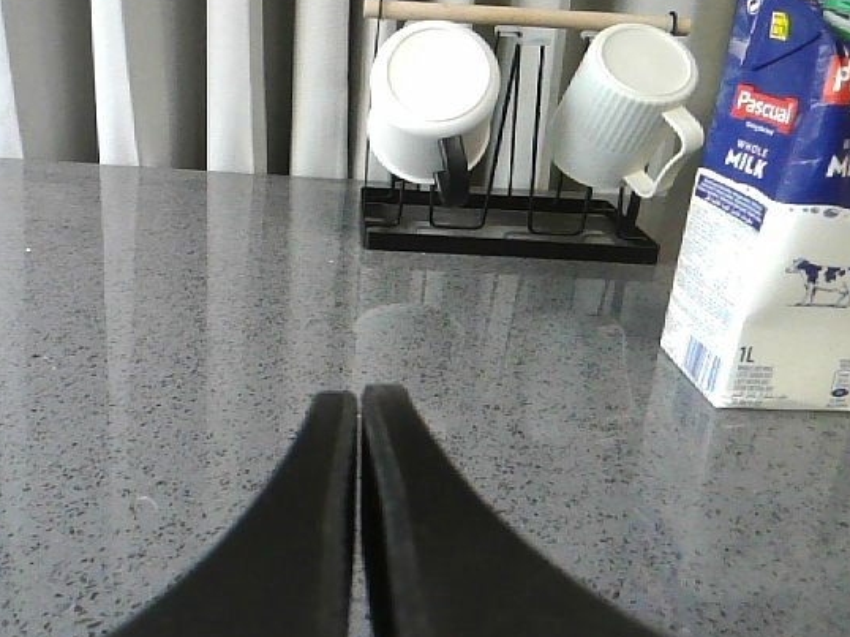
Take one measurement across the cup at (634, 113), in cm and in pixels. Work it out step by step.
True span: about 11.5 cm
Opposite edges: (596, 187), (674, 40)
Apparent span = sqrt((674 - 596)^2 + (187 - 40)^2) = 166 px
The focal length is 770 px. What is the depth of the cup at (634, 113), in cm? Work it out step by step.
Distance = focal length * true span / apparent span = 770 * 11.5 / 166 = 53.3 cm
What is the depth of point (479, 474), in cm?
33.2
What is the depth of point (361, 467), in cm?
10.1
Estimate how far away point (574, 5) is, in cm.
74.2
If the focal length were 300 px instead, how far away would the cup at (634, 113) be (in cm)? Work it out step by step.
Distance = focal length * true span / apparent span = 300 * 11.5 / 166 = 20.8 cm
